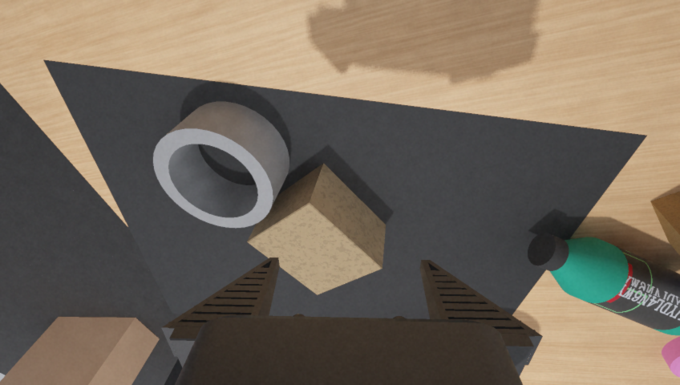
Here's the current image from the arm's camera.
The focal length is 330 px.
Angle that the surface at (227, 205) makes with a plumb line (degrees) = 0
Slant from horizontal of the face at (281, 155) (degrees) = 90
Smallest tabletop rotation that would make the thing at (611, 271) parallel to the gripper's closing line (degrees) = 22
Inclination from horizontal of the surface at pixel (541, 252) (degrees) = 90
